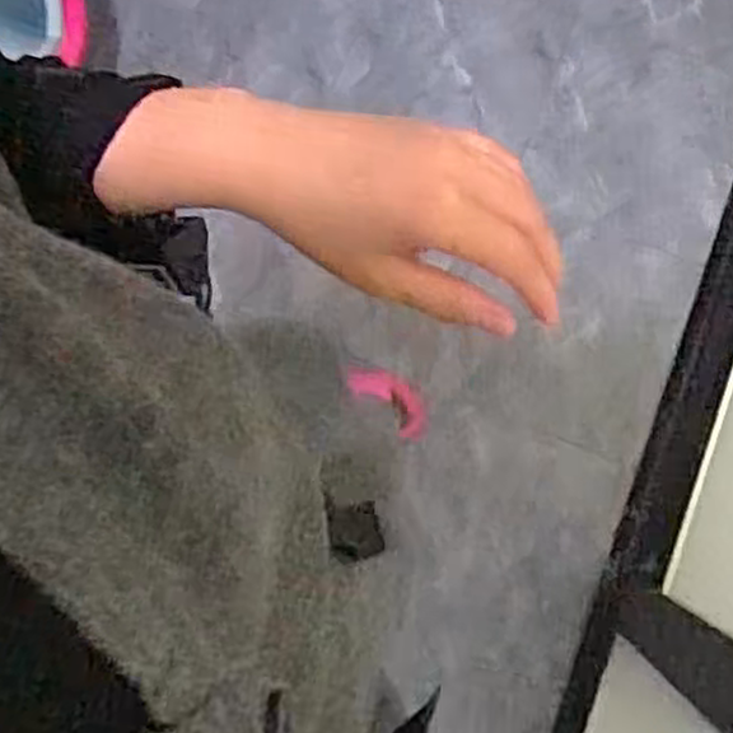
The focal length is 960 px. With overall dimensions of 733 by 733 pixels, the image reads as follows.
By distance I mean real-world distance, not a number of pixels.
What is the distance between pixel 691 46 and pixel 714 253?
1.022 ft

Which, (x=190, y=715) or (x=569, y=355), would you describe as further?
(x=569, y=355)

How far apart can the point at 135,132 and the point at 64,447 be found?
0.500 ft

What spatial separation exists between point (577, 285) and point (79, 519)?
118.5 centimetres

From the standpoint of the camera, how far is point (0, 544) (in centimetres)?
23.3

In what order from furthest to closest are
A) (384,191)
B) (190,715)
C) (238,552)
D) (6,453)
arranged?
1. (384,191)
2. (238,552)
3. (190,715)
4. (6,453)

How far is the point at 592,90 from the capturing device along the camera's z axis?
135.4 cm

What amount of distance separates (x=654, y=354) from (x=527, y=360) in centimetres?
18.4

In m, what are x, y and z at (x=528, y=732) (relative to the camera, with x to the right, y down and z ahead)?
(0.225, 0.486, 1.383)

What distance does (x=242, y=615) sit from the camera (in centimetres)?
29.0

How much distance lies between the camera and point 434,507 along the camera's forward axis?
135.6 cm

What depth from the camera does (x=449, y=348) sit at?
137.7 centimetres

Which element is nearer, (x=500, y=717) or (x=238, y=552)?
(x=238, y=552)

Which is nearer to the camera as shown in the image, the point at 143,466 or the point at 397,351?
the point at 143,466

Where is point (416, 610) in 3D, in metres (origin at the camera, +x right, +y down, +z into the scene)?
(0.073, 0.323, 1.373)

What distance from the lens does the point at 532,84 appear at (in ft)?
4.478

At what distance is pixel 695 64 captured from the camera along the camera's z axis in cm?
133.8

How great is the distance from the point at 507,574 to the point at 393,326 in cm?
37.8

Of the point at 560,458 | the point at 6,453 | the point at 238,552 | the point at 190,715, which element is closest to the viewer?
the point at 6,453

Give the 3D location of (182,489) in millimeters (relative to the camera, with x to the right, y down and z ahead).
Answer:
(-50, 32, 275)

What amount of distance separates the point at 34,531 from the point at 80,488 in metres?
0.016

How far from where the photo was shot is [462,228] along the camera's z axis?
350 mm

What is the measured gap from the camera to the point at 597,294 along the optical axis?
1.362 metres
